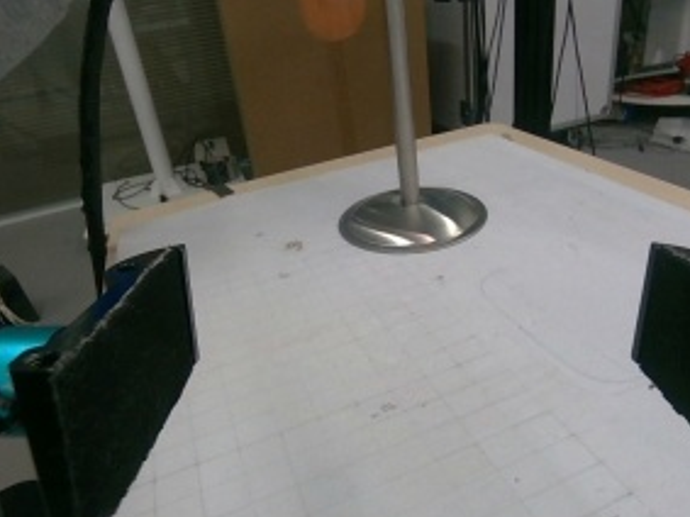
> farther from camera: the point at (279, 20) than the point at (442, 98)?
no
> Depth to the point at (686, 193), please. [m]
~0.50m
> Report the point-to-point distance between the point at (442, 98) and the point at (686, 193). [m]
~2.22m
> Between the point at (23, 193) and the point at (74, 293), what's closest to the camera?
the point at (74, 293)
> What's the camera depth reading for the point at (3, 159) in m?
~2.73m
